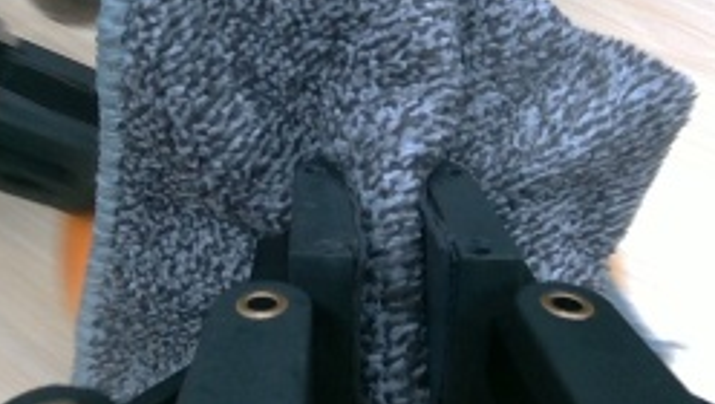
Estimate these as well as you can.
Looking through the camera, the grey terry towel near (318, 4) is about 0.10 m away.
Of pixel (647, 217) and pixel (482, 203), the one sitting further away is pixel (647, 217).
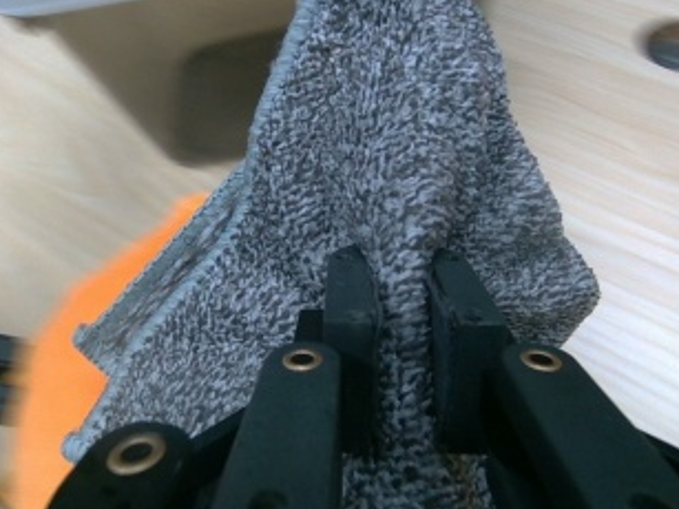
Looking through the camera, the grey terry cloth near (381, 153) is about 0.10 m away.
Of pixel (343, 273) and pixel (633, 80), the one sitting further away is pixel (633, 80).
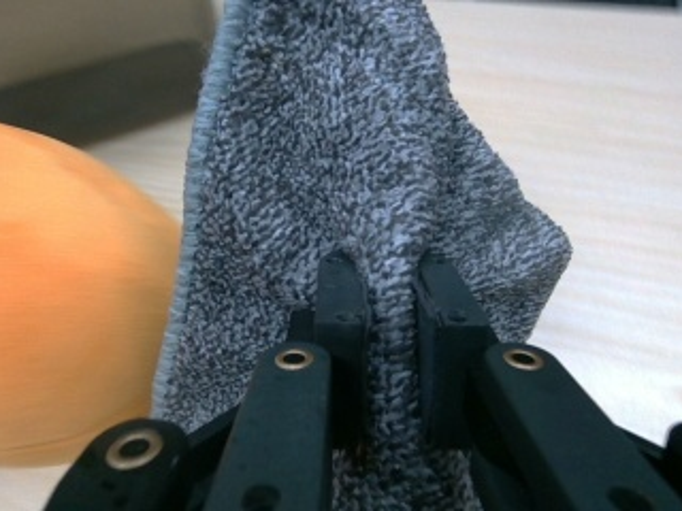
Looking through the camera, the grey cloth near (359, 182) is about 0.10 m away.
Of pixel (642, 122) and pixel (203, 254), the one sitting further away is pixel (642, 122).
